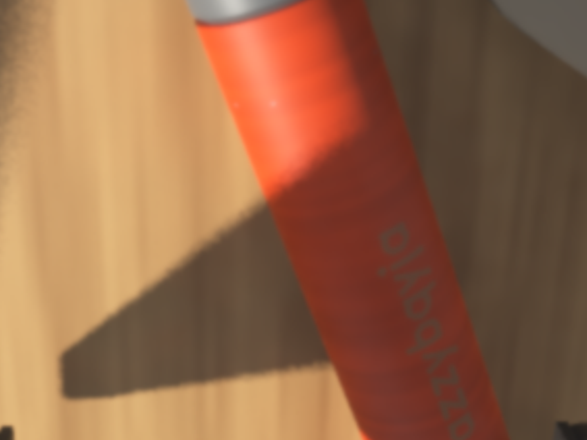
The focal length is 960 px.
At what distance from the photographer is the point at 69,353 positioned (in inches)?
4.87

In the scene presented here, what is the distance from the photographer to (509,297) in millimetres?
129

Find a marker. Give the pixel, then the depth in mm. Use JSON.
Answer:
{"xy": [355, 216], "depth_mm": 101}

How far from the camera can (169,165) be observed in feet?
0.376

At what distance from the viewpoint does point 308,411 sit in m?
0.132
